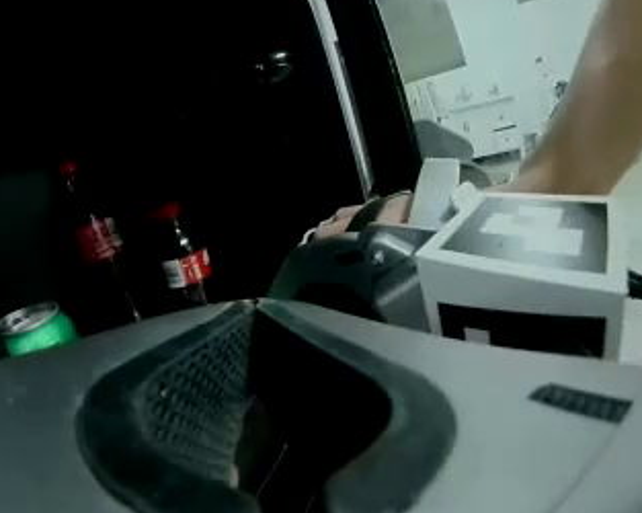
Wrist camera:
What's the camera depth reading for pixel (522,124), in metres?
Pixel (522,124) sits about 3.53 m away.
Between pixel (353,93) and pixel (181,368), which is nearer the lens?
Pixel (181,368) is nearer the lens.
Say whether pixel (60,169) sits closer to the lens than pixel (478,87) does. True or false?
true
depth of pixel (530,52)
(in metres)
3.21 m from the camera.
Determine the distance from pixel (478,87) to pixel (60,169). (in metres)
Around 4.44 m, point to point.
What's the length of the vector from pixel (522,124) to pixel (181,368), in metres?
Around 4.63 m.
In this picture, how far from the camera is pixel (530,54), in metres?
Somewhere near 3.22 m.
